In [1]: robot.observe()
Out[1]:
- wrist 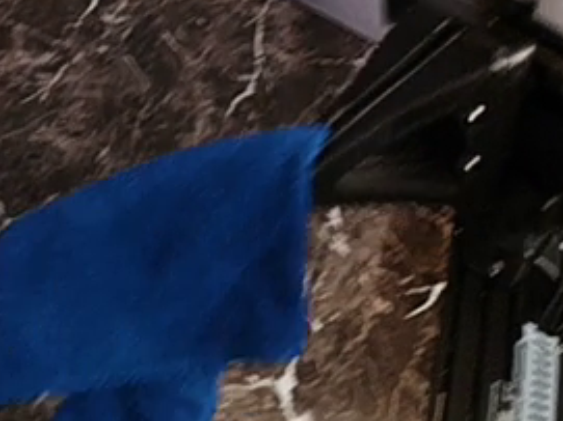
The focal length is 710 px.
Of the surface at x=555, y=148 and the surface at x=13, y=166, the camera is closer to the surface at x=555, y=148.
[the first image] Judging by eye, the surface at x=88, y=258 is 0.24 m from the camera.
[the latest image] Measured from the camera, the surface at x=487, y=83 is 0.23 m away.
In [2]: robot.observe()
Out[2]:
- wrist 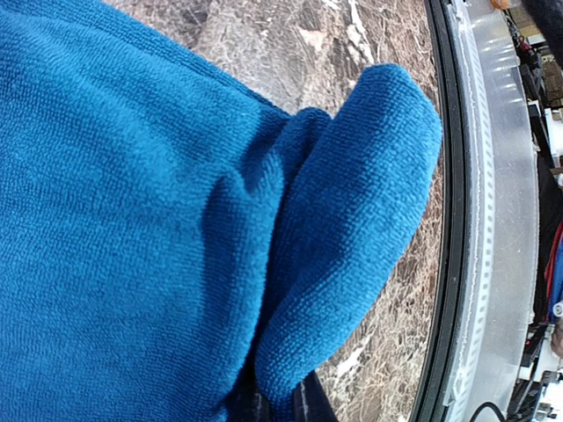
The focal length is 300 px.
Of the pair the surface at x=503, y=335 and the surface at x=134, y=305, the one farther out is the surface at x=503, y=335.
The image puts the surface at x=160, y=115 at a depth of 0.08 m.
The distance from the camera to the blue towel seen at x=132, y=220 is 0.07 m.
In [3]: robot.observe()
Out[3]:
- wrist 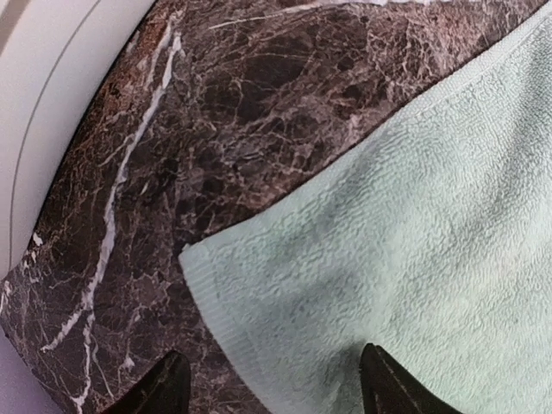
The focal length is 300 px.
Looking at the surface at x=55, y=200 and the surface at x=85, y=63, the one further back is the surface at x=55, y=200.
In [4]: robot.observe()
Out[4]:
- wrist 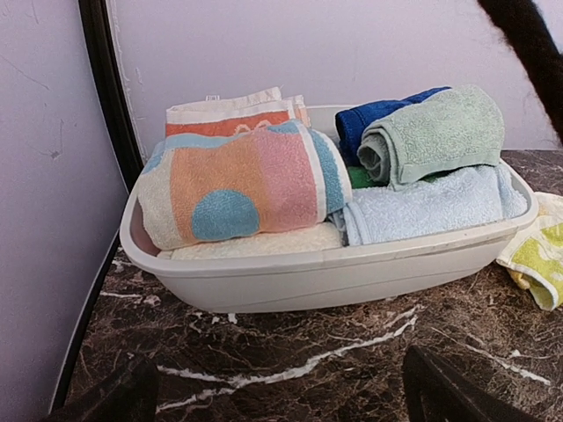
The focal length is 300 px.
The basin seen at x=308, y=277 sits 0.18 m from the camera.
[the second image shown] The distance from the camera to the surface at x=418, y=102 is 0.07 m.
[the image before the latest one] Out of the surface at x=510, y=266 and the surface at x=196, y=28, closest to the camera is the surface at x=510, y=266.
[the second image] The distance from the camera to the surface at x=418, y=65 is 0.18 m.
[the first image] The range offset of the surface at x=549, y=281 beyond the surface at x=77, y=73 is 0.09 m.
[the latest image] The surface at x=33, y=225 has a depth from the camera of 0.23 m.
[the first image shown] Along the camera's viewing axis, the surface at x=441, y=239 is 0.62 m out.
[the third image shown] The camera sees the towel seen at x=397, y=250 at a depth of 0.09 m.
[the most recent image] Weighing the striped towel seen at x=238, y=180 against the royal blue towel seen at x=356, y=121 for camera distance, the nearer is the striped towel.
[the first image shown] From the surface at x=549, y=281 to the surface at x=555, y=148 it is 0.45 m.
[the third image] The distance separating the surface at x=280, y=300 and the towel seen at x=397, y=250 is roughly 0.05 m.
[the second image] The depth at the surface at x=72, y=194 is 0.06 m.
